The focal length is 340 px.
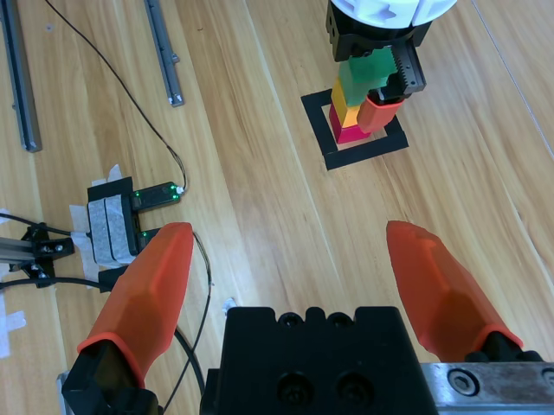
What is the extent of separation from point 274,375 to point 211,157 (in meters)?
0.367

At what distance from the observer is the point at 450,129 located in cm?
40.6

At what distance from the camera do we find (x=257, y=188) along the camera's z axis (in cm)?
40.2

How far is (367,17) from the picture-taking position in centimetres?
20.2

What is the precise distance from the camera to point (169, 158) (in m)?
0.414

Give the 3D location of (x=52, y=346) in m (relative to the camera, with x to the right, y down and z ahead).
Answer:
(-0.251, 0.147, 0.375)

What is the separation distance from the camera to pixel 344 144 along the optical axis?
0.408m

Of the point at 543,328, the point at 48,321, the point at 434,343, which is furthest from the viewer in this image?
the point at 48,321

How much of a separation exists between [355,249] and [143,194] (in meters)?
0.251

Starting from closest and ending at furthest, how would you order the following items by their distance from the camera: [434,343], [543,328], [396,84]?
[434,343] < [396,84] < [543,328]

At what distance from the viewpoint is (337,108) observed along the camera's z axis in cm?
36.5

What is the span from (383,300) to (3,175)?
48.1 cm

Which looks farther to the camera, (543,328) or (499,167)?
(499,167)

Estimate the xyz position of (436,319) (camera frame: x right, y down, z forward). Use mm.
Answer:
(49, 32, 104)

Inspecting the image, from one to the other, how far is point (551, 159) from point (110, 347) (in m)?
0.487

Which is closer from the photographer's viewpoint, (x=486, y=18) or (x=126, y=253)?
(x=126, y=253)

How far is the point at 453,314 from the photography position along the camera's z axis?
99 mm

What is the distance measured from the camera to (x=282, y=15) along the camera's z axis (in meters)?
0.448

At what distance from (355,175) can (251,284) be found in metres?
0.174

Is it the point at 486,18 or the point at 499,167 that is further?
the point at 486,18

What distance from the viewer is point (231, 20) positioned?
45.0 centimetres

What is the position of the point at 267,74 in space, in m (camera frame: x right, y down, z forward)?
(-0.011, -0.179, 0.431)

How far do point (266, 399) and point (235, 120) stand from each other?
391 millimetres
